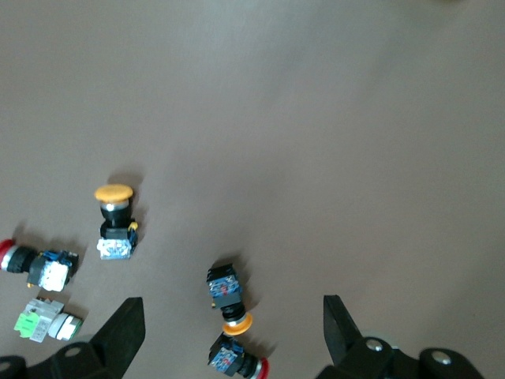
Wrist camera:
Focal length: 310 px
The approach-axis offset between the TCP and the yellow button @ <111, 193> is 6.3 inches.
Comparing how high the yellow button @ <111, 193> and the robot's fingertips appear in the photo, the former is higher.
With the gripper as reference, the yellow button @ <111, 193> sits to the left.
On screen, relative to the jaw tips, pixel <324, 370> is lower.
